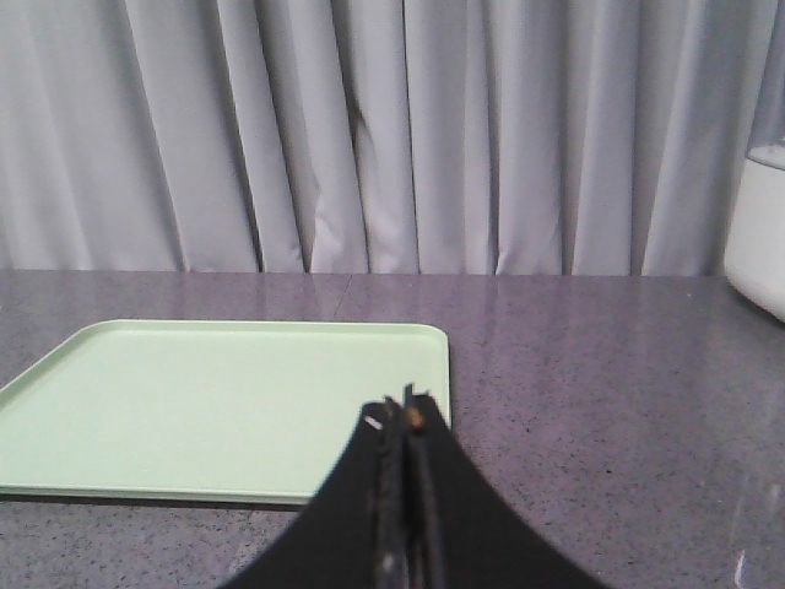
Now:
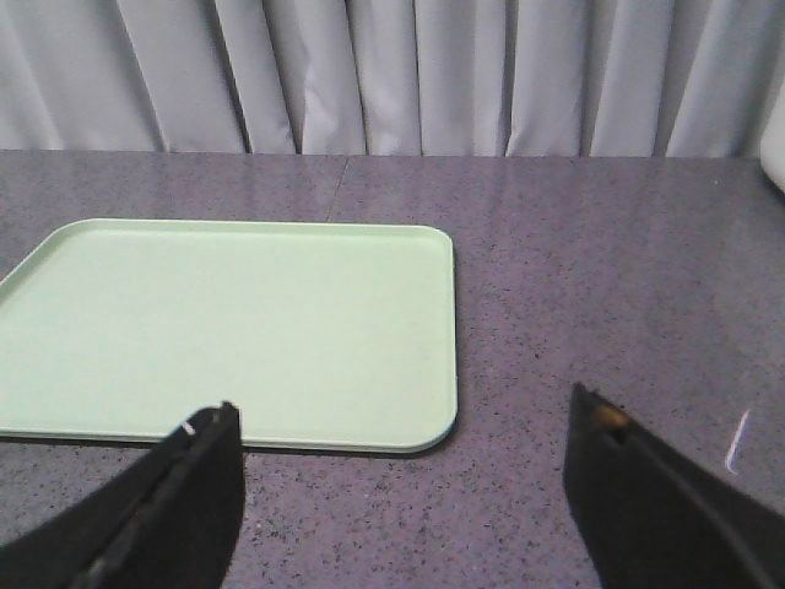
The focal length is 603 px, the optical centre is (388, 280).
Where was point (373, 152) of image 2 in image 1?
[375, 271]
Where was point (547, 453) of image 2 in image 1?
[539, 510]
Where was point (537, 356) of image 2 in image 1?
[528, 430]
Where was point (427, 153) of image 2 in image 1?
[424, 272]
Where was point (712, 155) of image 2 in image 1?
[684, 274]
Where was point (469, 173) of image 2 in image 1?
[462, 287]
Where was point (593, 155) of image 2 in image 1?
[575, 273]
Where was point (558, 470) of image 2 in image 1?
[549, 524]
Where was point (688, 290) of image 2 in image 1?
[667, 378]
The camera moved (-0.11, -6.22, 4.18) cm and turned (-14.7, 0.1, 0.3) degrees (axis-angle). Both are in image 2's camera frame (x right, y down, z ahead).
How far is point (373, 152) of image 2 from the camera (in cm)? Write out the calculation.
Match in image 1: (375, 271)
Lens distortion: small
Without the rotation = (375, 271) rotated by (14.7, -0.1, -0.3) degrees = (373, 112)
Parallax in y = 112 - 152 = -40 px
Pixels from centre = 112 - 280 = -168 px
Depth = (focal length * move down - pixels from centre * move ahead) / parallax = (603 * (-6.22) - (-168) * 4.18) / (-40) = (-3750.66 - (-702.24)) / (-40) = -3048.42 / (-40) = 76.2 cm
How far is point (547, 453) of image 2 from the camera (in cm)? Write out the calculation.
Match in image 1: (539, 510)
Lens distortion: small
Without the rotation = (539, 510) rotated by (14.7, -0.1, -0.3) degrees = (530, 344)
Parallax in y = 344 - 453 = -109 px
Pixels from centre = 344 - 280 = 64 px
Depth = (focal length * move down - pixels from centre * move ahead) / parallax = (603 * (-6.22) - 64 * 4.18) / (-109) = (-3750.66 - 267.52) / (-109) = -4018.18 / (-109) = 36.9 cm
